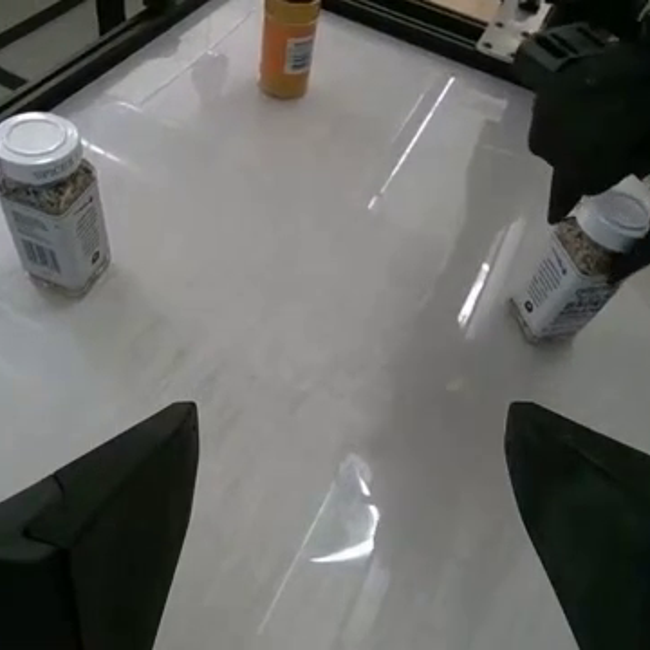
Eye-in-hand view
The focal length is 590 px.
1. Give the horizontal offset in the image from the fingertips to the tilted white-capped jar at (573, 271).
right: 151 mm
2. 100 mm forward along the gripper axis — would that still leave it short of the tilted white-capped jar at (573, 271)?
yep
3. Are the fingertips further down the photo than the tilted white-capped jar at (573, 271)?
yep
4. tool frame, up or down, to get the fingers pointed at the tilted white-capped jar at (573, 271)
down
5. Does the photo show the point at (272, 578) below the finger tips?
yep
